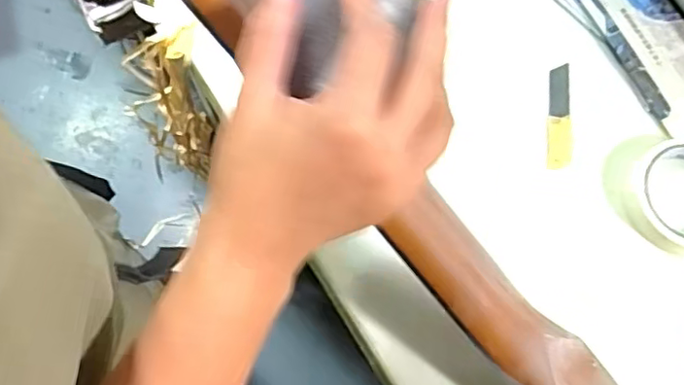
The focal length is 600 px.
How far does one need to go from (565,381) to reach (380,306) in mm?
142

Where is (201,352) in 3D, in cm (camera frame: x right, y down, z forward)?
(-5.7, 6.5, 24.3)

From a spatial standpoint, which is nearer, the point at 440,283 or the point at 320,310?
the point at 440,283

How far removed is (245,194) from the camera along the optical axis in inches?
9.23

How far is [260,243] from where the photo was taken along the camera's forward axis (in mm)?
240

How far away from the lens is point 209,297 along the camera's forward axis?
24.3cm

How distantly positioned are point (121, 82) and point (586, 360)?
1.16 m

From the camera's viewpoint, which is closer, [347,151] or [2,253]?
[2,253]

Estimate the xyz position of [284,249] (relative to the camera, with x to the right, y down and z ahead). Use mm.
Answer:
(-24, 23, 246)

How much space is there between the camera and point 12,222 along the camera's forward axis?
194 millimetres

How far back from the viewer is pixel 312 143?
22.4 cm

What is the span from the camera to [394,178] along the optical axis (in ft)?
0.79

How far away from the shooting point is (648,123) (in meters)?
0.50

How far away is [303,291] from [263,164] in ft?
3.23

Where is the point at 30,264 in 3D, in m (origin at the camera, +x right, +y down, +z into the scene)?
(-0.101, 0.024, 0.194)

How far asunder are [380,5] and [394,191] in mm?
77

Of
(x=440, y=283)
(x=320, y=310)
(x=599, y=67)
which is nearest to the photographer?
(x=440, y=283)

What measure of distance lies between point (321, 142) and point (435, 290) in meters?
0.15

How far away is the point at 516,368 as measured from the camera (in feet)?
1.18

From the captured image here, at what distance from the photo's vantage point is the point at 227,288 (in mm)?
243

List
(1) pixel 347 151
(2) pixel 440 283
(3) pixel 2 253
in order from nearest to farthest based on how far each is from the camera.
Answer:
(3) pixel 2 253 < (1) pixel 347 151 < (2) pixel 440 283

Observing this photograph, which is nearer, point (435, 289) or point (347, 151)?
point (347, 151)

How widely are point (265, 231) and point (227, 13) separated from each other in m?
0.10
